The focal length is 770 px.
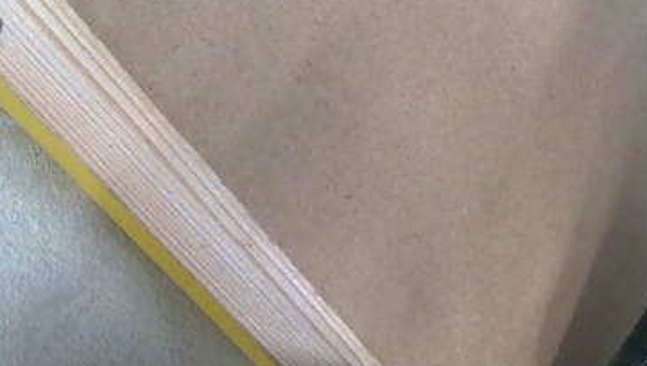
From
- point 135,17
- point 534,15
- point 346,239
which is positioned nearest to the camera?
point 135,17

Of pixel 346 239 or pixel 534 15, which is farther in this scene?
pixel 534 15

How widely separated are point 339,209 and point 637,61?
9.9 centimetres

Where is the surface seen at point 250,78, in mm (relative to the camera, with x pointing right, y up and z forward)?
(-14, 20, 153)

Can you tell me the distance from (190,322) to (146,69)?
0.048m

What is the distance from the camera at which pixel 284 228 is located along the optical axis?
0.517ft

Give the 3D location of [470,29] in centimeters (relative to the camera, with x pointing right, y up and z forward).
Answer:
(3.4, 3.5, 17.9)

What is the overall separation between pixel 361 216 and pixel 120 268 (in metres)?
0.052

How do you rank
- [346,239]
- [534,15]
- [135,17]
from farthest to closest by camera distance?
[534,15] → [346,239] → [135,17]

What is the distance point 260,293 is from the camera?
13.9 centimetres

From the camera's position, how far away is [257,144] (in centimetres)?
15.4

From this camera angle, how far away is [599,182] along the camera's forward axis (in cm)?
20.3

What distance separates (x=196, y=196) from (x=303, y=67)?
0.135ft

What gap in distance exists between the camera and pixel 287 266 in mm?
141

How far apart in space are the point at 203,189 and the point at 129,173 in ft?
0.040

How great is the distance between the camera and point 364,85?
0.166 metres

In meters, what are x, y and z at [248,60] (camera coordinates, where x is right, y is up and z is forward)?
(-0.014, 0.023, 0.153)

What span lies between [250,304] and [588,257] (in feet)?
0.347

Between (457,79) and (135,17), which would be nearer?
(135,17)

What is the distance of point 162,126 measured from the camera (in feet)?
0.421

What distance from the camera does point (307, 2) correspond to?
15.8 cm

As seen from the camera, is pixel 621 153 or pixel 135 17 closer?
pixel 135 17

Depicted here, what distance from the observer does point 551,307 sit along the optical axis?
0.196m
